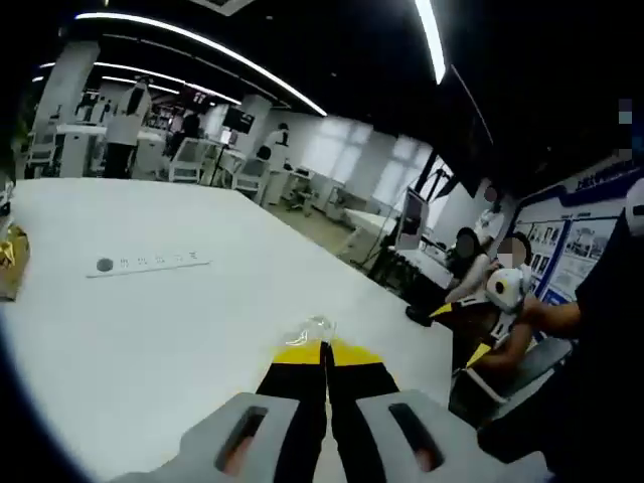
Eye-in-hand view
Distance of the thin marked strip near (x=151, y=262) from camera < 0.2 metres? Reply YES or NO.
=> NO
Distance of the surface at (x=155, y=283) from camera < 0.2 metres? Reply YES or NO.
=> NO
Distance of the surface at (x=195, y=169) from camera < 3 metres? Reply YES or NO.
=> YES
Distance of the surface at (x=283, y=176) from camera < 5.2 metres? Reply YES or NO.
=> YES
Distance of the surface at (x=343, y=349) from camera < 0.2 metres? Reply YES or NO.
=> YES
Distance of the surface at (x=335, y=282) from camera < 0.4 metres? Reply YES or NO.
=> NO
How distant is the surface at (x=479, y=196) from the thin marked strip near (x=151, y=262)?
=> Close to 4.92 metres.
Please determine whether the surface at (x=215, y=135) is closer to the camera than the surface at (x=479, y=196). Reply YES or NO.
=> NO
